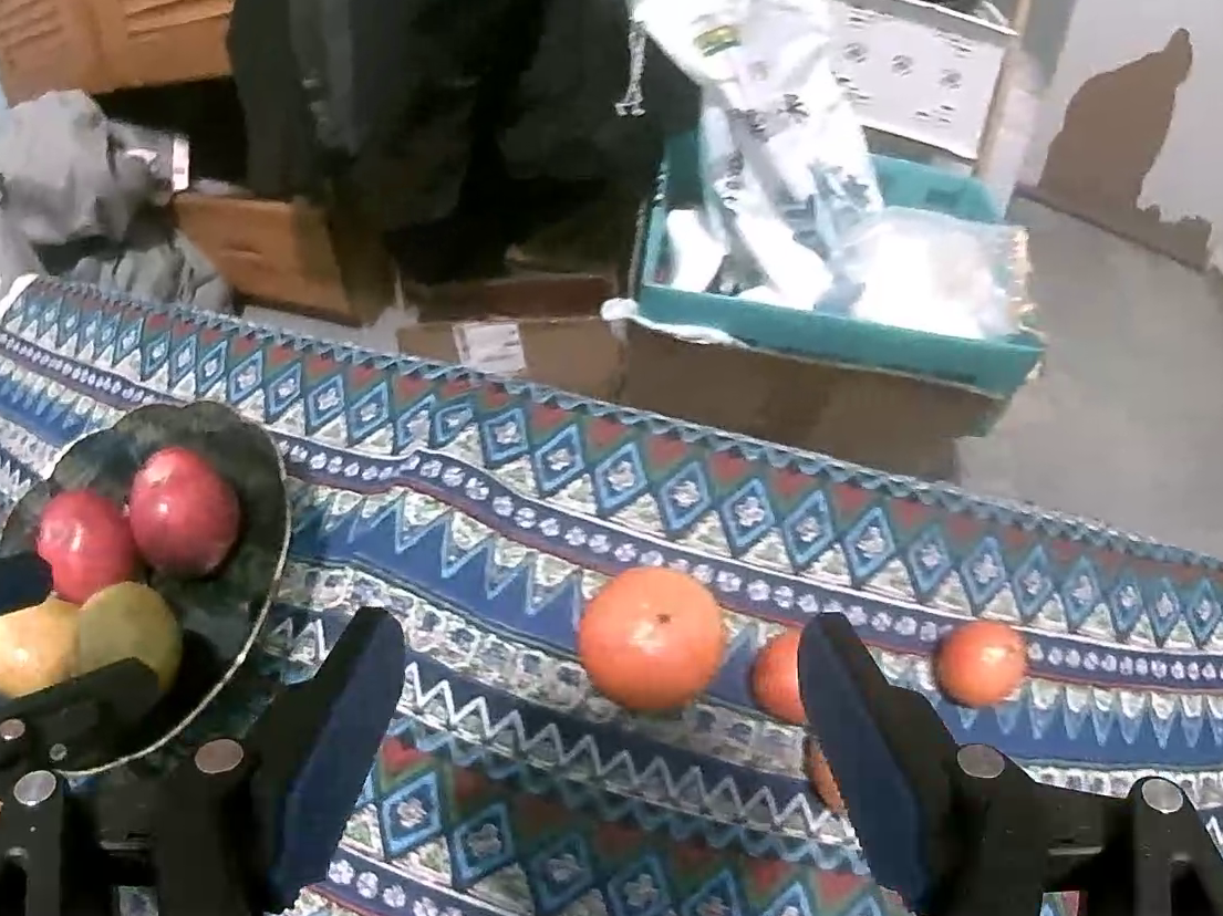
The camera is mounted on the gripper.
**If someone behind the camera can't find the red apple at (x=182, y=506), should I say check to the right or left of the large orange at (x=649, y=631)?
[A] left [B] right**
A

**If x-coordinates increased from the right edge toward the left edge, would the large orange at (x=649, y=631) have a higher x-coordinate than the red apple?
[A] no [B] yes**
A

